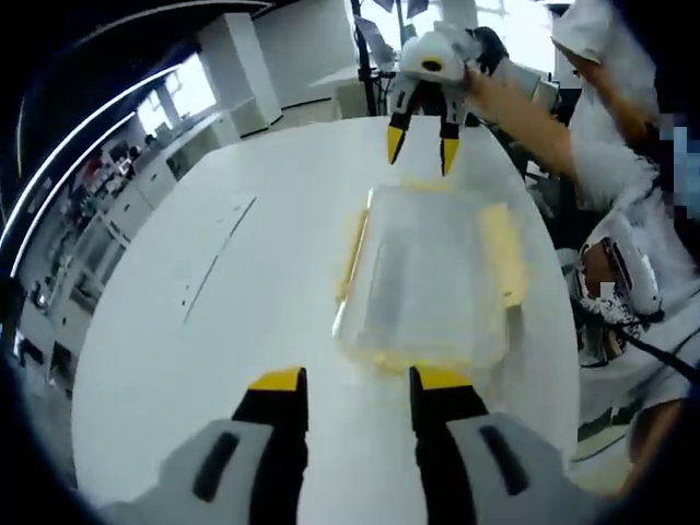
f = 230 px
I'd like the distance from the camera to pixel (313, 235).
[A] 14 inches
[B] 22 inches
A
How far does pixel (441, 131) lie from the point of view of this shot?
[A] 1 inch
[B] 10 inches
[C] 2 inches
[D] 5 inches
B
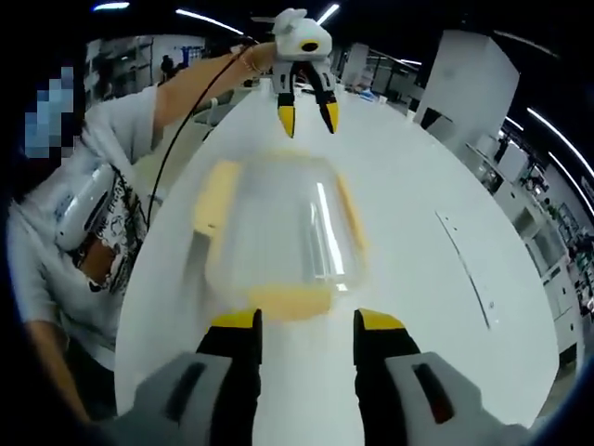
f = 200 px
I'd like the distance from the camera to pixel (442, 150).
[A] 12 inches
[B] 34 inches
[C] 20 inches
[D] 57 inches
B
How far does pixel (430, 98) lie from the point of view of this shot?
[A] 140 inches
[B] 87 inches
B
